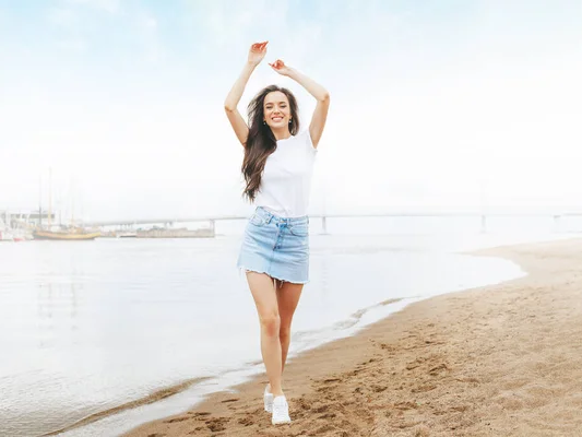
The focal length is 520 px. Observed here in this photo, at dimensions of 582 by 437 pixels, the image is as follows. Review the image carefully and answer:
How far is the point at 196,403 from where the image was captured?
11.5ft

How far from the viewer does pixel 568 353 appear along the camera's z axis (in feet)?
11.2

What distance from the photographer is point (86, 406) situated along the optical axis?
3554 mm

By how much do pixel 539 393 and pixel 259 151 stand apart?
1930 mm

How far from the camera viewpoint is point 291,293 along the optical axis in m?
2.86

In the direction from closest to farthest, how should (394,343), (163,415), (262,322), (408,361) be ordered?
(262,322) < (163,415) < (408,361) < (394,343)

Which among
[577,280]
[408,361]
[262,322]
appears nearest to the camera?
[262,322]

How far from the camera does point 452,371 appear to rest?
3401 millimetres

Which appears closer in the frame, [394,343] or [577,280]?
[394,343]

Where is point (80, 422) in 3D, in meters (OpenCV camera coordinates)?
(-1.32, 1.28, 3.25)

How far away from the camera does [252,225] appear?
109 inches

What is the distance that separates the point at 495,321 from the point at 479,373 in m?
2.17

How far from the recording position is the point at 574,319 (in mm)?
4560

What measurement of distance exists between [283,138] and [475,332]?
298 cm

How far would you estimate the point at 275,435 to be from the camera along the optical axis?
2546mm

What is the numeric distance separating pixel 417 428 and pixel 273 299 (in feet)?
3.00

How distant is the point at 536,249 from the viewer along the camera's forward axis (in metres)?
21.3

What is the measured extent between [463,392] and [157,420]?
1806 millimetres

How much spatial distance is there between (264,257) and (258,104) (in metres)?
0.88

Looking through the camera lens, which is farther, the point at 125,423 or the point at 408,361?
the point at 408,361

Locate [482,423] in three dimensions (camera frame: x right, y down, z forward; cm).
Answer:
(87, 94, 240)

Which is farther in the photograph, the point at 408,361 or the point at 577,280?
the point at 577,280

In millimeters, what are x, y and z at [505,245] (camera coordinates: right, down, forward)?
(11648, 1452, 28657)
